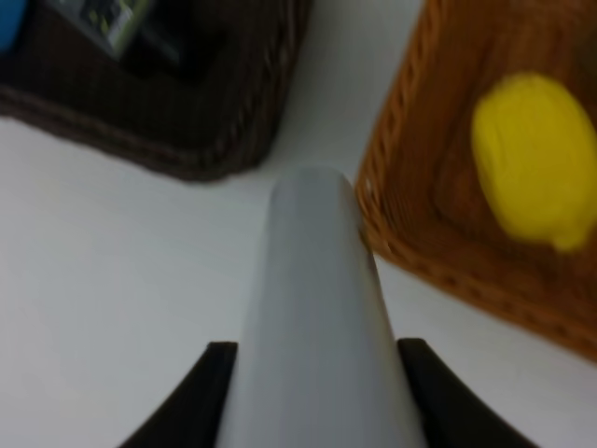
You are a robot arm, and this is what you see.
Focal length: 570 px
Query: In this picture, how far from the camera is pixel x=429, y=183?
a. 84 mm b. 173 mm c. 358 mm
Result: c. 358 mm
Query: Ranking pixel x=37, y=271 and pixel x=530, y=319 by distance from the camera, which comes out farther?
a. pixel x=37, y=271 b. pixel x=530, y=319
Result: a. pixel x=37, y=271
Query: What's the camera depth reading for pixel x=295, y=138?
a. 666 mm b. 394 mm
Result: b. 394 mm
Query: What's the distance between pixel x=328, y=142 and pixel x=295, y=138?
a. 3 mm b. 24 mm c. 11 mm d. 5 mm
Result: b. 24 mm
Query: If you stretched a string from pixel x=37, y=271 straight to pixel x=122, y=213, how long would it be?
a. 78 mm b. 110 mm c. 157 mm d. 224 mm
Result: a. 78 mm
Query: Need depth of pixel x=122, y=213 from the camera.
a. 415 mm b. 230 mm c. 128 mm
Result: a. 415 mm
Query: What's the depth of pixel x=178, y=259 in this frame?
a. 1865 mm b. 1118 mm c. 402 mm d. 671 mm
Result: c. 402 mm
